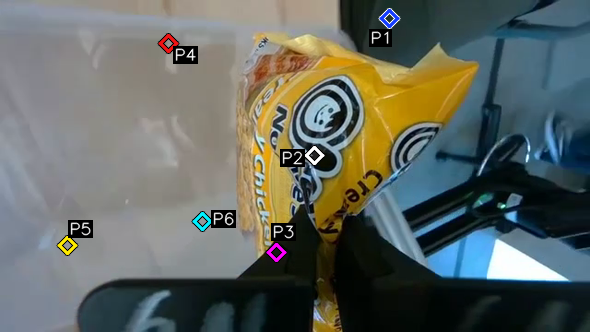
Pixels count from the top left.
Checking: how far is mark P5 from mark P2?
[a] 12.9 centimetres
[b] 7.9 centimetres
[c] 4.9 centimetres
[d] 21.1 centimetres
d
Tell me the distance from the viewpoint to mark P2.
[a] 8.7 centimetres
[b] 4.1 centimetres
a
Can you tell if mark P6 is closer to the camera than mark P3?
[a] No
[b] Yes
a
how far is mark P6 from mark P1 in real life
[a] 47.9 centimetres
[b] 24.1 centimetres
b
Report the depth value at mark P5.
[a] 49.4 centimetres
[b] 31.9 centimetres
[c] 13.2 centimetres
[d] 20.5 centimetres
d
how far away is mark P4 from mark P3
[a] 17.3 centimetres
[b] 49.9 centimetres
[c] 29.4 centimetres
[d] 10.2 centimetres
a
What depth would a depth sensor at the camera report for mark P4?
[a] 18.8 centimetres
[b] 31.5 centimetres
a
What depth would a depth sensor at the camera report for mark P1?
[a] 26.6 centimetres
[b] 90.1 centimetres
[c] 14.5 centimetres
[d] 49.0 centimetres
a
